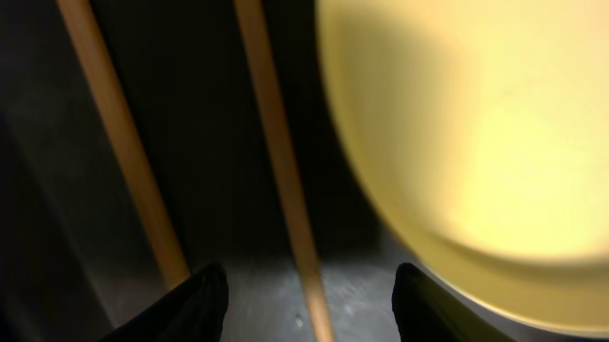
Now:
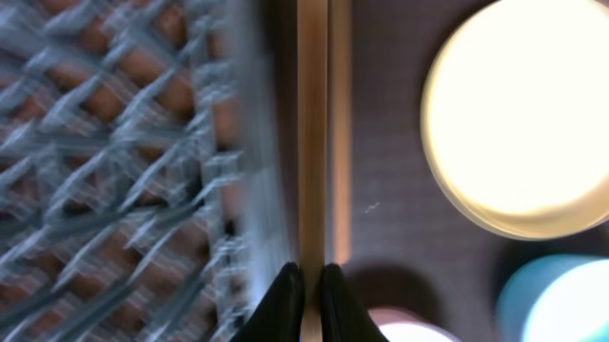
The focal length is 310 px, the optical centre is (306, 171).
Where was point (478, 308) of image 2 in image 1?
out of view
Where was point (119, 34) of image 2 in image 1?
out of view
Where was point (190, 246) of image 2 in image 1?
out of view
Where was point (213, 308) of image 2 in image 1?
out of view
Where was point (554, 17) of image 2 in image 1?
out of view
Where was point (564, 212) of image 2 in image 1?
out of view
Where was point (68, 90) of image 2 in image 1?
out of view
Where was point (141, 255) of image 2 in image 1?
out of view
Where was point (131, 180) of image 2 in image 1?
out of view
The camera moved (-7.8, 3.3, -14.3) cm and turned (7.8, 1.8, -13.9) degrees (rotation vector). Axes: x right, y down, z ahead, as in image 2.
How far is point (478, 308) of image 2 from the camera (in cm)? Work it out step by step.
Match in image 1: out of view, so can't triangulate
Depth by eye ≈ 25.3 cm
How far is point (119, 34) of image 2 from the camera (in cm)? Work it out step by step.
Match in image 1: out of view, so can't triangulate
Depth by eye ≈ 21.8 cm
